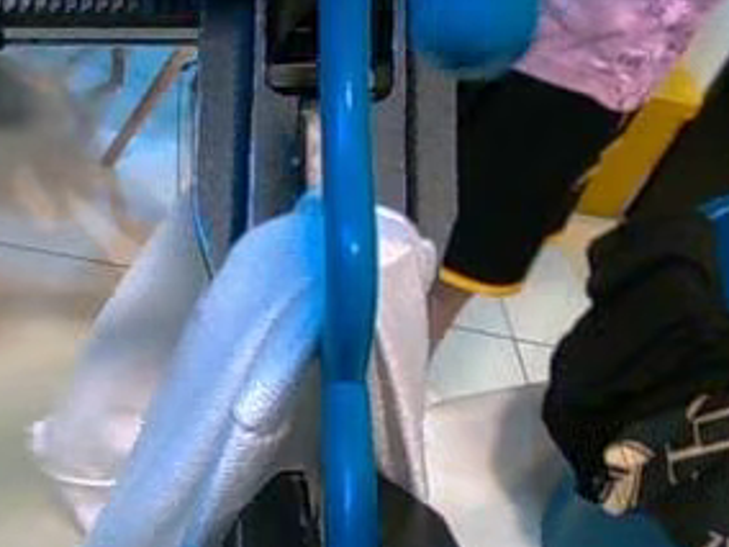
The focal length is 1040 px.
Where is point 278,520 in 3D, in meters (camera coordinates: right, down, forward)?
(-0.007, 0.020, 0.085)

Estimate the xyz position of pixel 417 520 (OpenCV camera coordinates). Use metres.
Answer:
(0.004, 0.021, 0.088)

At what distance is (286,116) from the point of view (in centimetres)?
13.3

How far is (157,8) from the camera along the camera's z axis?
0.523 ft

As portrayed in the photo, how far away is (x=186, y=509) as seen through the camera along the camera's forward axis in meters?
0.091

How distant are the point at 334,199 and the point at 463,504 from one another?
0.686 m

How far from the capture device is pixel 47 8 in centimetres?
15.9

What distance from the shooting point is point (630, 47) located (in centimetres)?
84.8

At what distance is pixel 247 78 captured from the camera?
0.135 m

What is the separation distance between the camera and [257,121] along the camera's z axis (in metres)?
0.132

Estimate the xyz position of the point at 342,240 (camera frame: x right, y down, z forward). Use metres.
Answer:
(-0.002, -0.003, 0.094)

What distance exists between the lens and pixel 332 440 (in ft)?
0.286

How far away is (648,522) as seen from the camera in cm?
63.3
